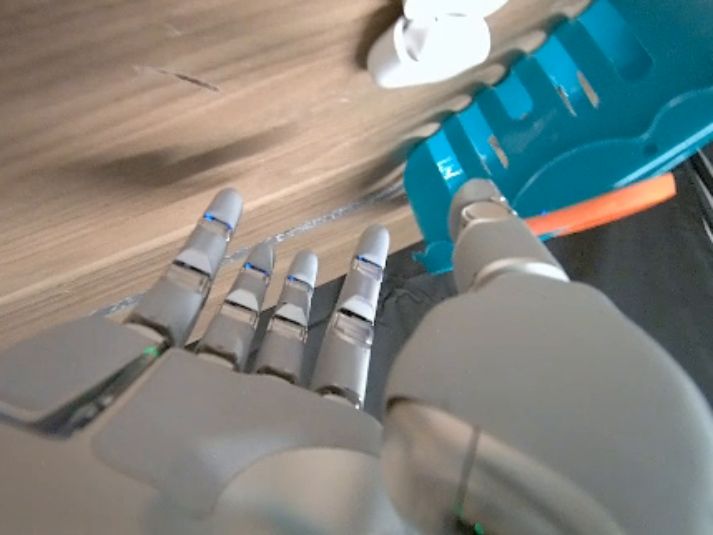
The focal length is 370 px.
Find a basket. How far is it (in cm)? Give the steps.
Pixel: (614, 100)
Edges: (540, 46), (644, 178)
Apparent size = sqrt((644 - 540)^2 + (178 - 46)^2) = 168 px
True size: about 10.1 cm
Depth = focal length * true size / apparent size = 370 * 10.1 / 168 = 22.2 cm
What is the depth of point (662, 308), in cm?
74.6
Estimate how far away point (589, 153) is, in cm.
21.7
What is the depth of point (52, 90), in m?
0.133
